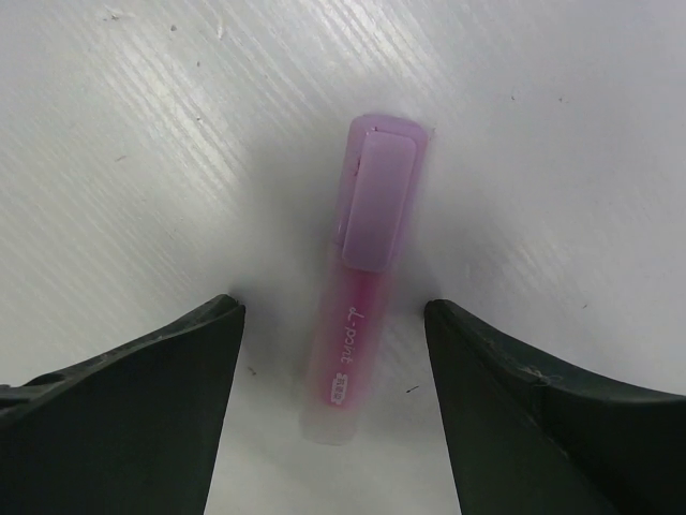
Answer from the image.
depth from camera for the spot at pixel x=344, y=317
Its depth is about 13.8 centimeters.
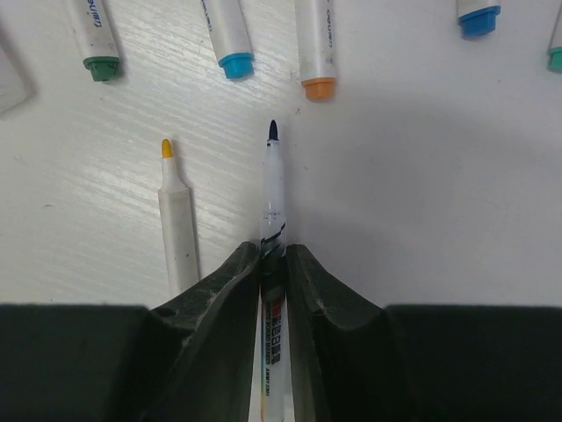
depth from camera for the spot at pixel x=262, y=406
Its depth is about 15.0 centimeters.
